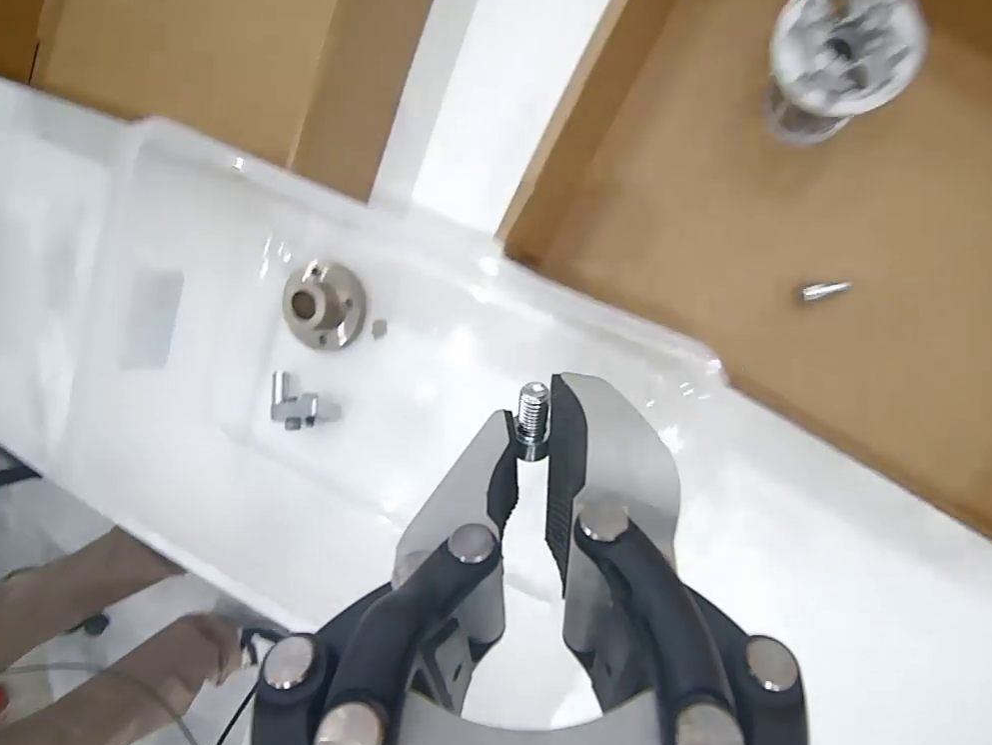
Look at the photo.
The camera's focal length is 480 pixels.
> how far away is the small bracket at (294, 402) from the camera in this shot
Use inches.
roughly 12.5 inches
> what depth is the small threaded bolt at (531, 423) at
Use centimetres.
roughly 12.5 centimetres
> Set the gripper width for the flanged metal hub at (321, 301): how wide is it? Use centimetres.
roughly 5.1 centimetres
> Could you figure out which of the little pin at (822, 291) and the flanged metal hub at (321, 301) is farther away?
the flanged metal hub
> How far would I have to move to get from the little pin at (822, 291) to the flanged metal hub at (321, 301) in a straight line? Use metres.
roughly 0.288 metres
